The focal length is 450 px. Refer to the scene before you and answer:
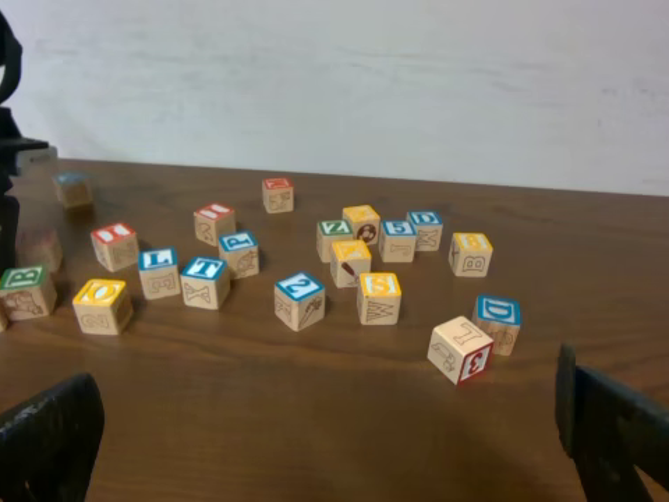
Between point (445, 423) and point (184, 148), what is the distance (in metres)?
0.49

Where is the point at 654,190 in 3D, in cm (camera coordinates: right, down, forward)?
(42.8, -8.1, 60.8)

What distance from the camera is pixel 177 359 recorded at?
12.73 inches

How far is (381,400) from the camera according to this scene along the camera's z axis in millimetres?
300

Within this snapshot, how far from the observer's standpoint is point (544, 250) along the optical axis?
474 millimetres

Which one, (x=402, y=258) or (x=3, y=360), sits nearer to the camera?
(x=3, y=360)

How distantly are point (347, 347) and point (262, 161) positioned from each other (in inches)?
13.91

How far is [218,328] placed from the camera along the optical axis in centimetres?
35.2

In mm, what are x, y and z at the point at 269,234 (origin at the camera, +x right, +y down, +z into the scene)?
(-68, -17, 473)

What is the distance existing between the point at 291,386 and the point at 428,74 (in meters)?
0.41

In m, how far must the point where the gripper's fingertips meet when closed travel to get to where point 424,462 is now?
0.20

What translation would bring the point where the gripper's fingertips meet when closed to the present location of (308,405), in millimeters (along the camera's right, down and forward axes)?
(-15, 66, 199)

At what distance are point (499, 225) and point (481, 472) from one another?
316 mm

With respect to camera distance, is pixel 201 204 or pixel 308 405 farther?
pixel 201 204

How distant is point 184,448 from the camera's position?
265 millimetres

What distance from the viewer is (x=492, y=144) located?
586mm

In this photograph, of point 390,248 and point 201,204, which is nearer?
point 390,248

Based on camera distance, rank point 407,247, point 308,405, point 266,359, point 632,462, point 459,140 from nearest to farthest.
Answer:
point 632,462 → point 308,405 → point 266,359 → point 407,247 → point 459,140

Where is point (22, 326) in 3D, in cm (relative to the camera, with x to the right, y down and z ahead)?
(-24.1, 5.9, 34.2)

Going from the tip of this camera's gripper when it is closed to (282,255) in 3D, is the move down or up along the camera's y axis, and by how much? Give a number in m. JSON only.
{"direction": "up", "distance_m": 0.030}

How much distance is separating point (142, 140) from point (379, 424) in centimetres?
50.7

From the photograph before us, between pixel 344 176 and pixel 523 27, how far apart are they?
0.27 m

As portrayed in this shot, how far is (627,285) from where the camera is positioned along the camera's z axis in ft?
1.40

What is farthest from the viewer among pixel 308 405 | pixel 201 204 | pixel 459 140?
pixel 459 140

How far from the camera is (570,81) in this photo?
1.773ft

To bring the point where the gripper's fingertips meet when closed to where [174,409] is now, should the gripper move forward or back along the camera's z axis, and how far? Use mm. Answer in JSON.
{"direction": "forward", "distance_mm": 192}

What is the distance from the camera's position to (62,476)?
0.08m
